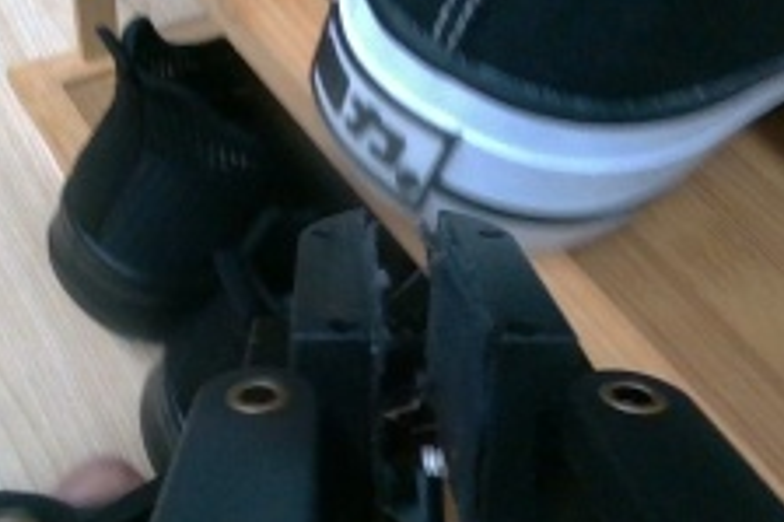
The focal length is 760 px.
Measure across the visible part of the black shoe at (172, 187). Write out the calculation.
Real span ≈ 11.3 cm
Endpoints: (133, 335), (212, 44)
Apparent span = √((212 - 133)² + (335 - 44)²) = 302 px
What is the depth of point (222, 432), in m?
0.07
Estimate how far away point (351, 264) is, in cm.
9.3
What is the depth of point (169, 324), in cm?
28.9
